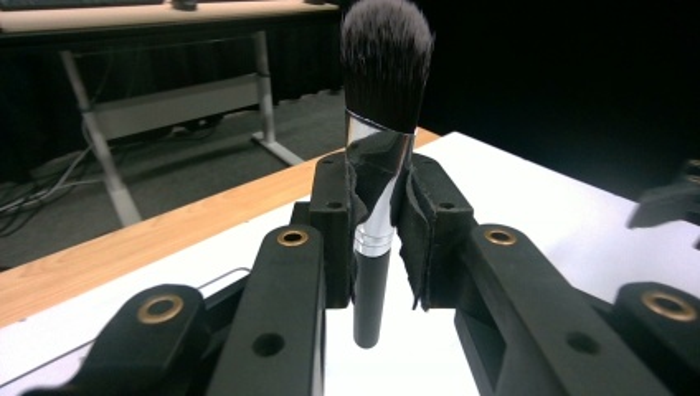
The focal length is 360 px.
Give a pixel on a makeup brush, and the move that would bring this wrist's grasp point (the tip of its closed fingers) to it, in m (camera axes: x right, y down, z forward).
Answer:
(375,236), offset (0.003, 0.016, -0.006)

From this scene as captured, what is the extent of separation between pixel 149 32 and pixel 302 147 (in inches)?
45.90

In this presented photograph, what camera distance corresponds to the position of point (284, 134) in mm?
2189

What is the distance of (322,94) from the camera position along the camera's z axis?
9.288 ft

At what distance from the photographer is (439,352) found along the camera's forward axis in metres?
0.279

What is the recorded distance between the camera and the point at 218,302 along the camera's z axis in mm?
69

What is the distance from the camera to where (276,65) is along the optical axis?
2308 millimetres

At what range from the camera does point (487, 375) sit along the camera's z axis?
0.069 meters

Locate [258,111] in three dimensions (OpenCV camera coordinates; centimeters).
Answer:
(-64.0, -60.7, 249.8)

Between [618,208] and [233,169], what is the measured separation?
5.555 feet

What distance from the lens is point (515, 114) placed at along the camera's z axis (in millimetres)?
1003

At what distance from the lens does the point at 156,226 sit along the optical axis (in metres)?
0.415

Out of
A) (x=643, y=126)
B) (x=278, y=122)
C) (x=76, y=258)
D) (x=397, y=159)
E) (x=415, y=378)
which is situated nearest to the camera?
(x=397, y=159)

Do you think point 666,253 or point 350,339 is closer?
point 350,339

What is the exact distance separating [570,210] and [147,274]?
1.590ft

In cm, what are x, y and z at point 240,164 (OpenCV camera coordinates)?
(-58.1, -18.1, 189.7)

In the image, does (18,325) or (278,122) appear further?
(278,122)

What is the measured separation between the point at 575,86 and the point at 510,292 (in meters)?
0.975
